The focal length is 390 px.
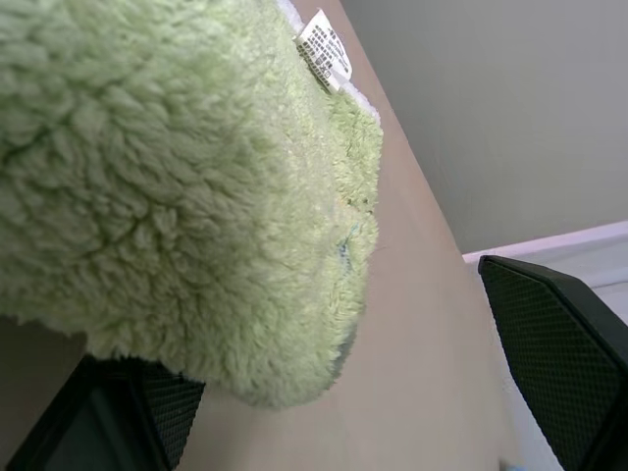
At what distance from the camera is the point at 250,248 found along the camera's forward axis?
62 millimetres

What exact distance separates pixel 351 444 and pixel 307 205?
0.171m

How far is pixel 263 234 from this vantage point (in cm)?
6.2

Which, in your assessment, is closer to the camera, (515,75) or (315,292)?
(315,292)

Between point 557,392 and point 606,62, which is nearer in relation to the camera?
point 557,392

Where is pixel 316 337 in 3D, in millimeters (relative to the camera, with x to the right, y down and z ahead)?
(1, 19, 71)

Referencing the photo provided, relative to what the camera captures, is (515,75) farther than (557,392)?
Yes

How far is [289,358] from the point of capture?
6.5 cm

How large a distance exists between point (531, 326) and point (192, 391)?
70 millimetres

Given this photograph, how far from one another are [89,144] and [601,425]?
0.090 metres

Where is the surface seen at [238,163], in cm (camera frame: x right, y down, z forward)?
(-1.2, -1.1, 6.0)

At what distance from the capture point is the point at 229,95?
6.0 centimetres

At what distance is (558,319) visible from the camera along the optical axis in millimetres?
70

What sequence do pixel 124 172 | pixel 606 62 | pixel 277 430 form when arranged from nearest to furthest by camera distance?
pixel 124 172
pixel 277 430
pixel 606 62

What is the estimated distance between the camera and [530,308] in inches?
3.12

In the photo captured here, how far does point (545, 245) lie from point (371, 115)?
820 mm

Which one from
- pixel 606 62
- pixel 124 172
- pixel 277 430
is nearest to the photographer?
pixel 124 172

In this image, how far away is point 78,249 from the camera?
5.7cm

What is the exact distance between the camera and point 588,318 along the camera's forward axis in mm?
65

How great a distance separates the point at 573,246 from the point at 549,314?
2.943ft

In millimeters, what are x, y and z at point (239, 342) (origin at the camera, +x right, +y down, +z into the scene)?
(-12, 17, 62)

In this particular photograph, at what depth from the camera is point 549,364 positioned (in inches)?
2.86
